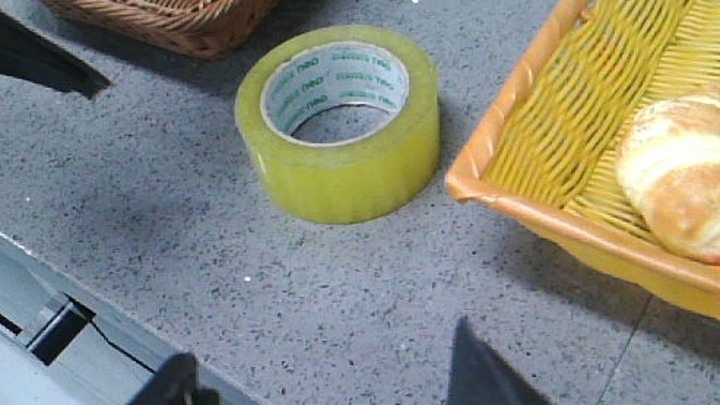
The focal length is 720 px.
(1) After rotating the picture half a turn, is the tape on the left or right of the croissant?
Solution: right
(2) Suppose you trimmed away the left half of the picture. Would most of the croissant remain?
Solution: yes
